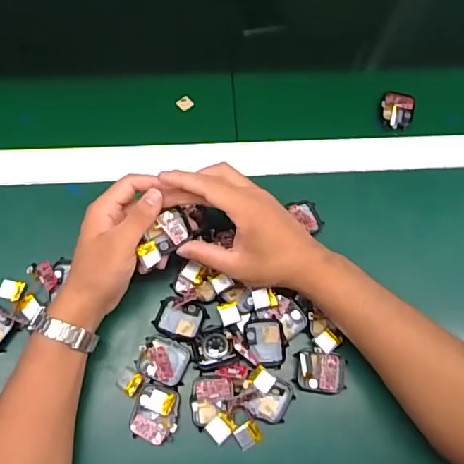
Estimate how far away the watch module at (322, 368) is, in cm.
44.5
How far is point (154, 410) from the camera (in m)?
0.42
